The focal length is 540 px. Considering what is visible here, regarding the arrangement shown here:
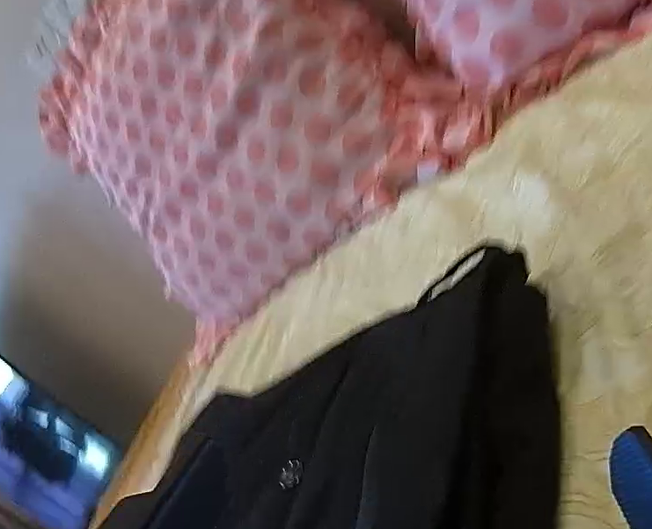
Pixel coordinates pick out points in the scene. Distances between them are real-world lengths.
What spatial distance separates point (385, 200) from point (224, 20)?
252 millimetres

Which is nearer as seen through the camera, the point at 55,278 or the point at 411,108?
the point at 411,108

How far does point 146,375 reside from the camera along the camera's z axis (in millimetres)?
1131

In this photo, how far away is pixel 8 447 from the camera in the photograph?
132.4 cm

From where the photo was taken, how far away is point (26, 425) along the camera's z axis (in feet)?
3.800

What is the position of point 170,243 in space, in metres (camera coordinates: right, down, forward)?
(-0.198, -0.027, 0.667)

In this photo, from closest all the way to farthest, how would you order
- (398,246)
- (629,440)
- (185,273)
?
1. (629,440)
2. (398,246)
3. (185,273)

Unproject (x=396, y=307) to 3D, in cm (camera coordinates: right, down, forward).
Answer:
(4.4, 2.7, 33.7)

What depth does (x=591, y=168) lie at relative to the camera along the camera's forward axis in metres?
0.251

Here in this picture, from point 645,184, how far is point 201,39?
0.469 metres

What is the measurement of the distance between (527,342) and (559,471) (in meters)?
0.053

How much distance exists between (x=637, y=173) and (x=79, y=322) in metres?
1.118

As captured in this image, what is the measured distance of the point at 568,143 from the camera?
290 millimetres

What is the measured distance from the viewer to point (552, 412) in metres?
0.164

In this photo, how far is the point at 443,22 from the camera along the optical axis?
1.352 feet

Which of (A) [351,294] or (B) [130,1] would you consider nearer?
(A) [351,294]

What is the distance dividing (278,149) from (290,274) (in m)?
0.141

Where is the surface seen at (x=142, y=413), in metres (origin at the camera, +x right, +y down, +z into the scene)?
(-0.459, 0.353, 1.238)

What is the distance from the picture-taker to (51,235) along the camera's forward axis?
3.098 ft

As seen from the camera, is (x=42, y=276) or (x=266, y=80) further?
(x=42, y=276)

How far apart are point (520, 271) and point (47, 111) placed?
0.783m

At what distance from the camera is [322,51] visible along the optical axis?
49.1 centimetres

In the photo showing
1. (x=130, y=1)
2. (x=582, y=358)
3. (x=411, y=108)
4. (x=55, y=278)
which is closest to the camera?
(x=582, y=358)
